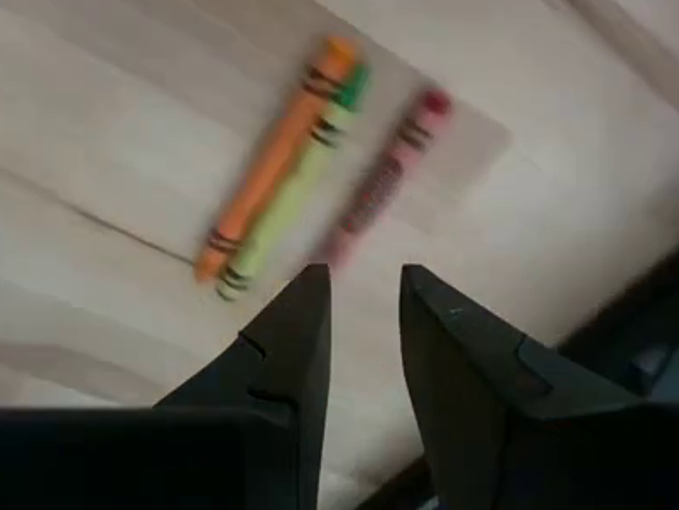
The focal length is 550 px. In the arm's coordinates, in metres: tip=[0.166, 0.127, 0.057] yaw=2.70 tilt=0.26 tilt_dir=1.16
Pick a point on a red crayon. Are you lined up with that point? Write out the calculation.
Red crayon: pixel (419, 129)
Spot straight below the gripper: (363, 133)
Error right in the image ~ 0.017 m
Error up in the image ~ 0.002 m
Image right, in the arm's axes = (cos(yaw), sin(yaw)) = (cos(2.70), sin(2.70)) = (-0.904, 0.427)
Image up, in the arm's axes = (-sin(yaw), cos(yaw)) = (-0.427, -0.904)
Move = error right * image right + error up * image up = 0.017 * (-0.904, 0.427) + 0.002 * (-0.427, -0.904) = (-0.016, 0.005) m
Target = tip + move = (0.166, 0.127) + (-0.016, 0.005) = (0.150, 0.132) m
Length of the move = sqrt((-0.016)**2 + 0.005**2) = 0.017 m
Lined up (within 0.02 m)? 0.017 < 0.02, so yes
